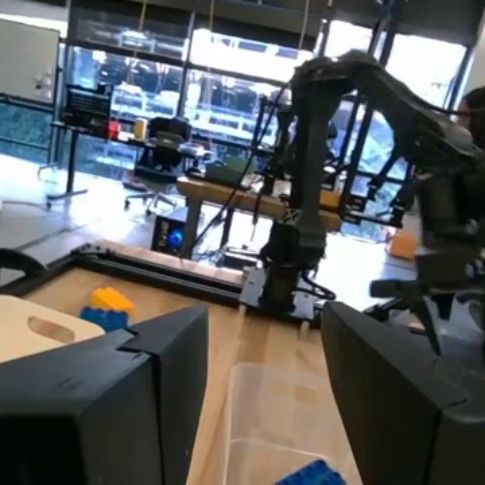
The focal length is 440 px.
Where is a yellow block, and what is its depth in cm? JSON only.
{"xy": [108, 301], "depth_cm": 64.5}
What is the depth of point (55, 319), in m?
0.45
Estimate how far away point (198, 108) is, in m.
4.36
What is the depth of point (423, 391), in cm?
6.2
